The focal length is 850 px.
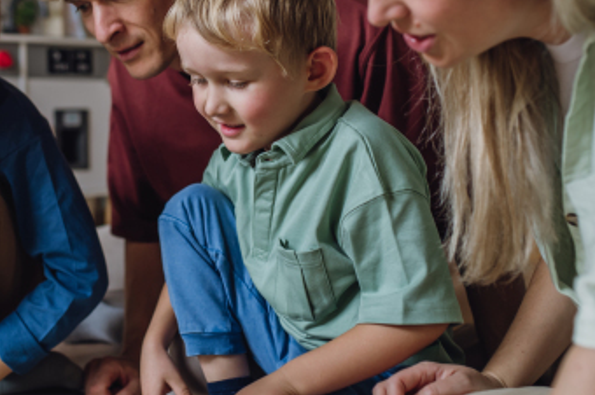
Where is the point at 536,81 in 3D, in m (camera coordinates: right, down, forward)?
(0.23, -0.12, 0.86)

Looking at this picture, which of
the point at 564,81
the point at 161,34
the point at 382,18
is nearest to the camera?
the point at 382,18

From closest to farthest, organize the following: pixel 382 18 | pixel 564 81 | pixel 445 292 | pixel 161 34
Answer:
1. pixel 382 18
2. pixel 564 81
3. pixel 445 292
4. pixel 161 34

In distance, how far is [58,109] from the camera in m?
3.44

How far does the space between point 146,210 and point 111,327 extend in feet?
0.96

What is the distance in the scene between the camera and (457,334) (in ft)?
4.73

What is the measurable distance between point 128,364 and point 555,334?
69 cm

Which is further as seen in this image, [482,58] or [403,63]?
[403,63]

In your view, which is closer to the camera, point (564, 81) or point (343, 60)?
point (564, 81)

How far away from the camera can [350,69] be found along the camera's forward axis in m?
1.35

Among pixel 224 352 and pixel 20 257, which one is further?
pixel 20 257

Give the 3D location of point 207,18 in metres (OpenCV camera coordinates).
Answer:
(-0.11, -0.23, 1.06)

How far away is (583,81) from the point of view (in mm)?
722

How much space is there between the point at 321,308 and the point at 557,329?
30 cm

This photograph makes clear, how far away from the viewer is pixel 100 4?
4.28 ft

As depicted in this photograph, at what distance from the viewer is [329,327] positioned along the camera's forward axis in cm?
108

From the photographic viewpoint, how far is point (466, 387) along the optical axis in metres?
0.98

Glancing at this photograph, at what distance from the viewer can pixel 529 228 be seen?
0.92m

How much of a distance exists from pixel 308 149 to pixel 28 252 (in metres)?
0.54

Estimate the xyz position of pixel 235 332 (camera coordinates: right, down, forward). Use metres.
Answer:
(-0.09, 0.18, 1.16)

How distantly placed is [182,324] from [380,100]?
48 cm

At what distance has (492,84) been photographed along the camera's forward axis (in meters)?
0.86

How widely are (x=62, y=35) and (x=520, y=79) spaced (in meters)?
2.97
